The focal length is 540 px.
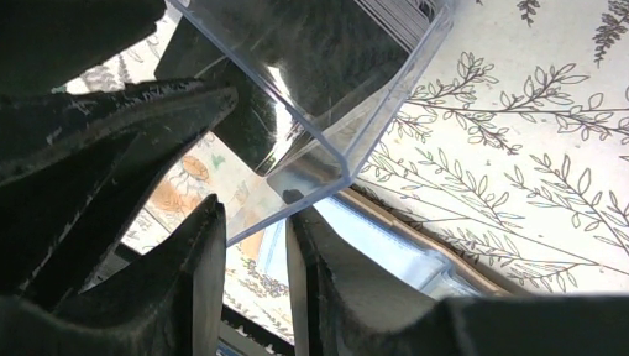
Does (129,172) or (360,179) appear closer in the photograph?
(129,172)

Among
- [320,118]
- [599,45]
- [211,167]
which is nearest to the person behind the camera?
[320,118]

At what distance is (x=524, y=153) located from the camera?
0.160 m

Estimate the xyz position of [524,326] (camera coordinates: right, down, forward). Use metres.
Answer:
(0.013, 0.009, 0.035)

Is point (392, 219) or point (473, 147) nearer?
point (473, 147)

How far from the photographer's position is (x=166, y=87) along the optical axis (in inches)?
4.81

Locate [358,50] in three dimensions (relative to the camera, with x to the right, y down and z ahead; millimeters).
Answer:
(9, -27, 111)

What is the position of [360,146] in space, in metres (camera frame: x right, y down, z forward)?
(0.009, -0.006, 0.105)

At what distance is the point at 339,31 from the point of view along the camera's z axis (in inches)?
4.37

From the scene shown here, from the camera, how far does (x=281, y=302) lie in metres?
0.335

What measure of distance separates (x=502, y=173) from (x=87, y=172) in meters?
0.121

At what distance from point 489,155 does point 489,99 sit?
2.1 cm

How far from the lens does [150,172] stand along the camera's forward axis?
139 millimetres

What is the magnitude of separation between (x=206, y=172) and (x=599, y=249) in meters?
0.173

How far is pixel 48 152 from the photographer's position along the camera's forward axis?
3.53 inches

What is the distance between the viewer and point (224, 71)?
138 millimetres

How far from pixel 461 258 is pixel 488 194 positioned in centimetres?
3.8

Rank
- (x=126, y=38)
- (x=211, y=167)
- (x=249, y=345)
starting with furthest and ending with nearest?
(x=249, y=345) → (x=211, y=167) → (x=126, y=38)

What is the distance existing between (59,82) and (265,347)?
30.9cm

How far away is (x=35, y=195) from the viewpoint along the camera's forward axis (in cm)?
10.8

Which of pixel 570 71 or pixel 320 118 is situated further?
pixel 570 71

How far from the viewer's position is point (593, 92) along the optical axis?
0.447 ft

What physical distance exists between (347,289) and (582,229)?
114 millimetres
